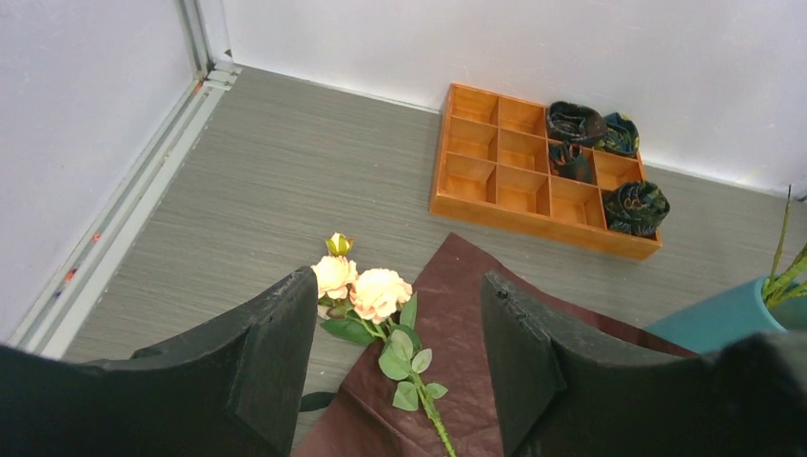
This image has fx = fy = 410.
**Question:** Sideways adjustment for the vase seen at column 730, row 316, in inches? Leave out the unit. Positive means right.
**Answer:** 12.2

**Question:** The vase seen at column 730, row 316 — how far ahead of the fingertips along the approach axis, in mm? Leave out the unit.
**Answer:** 102

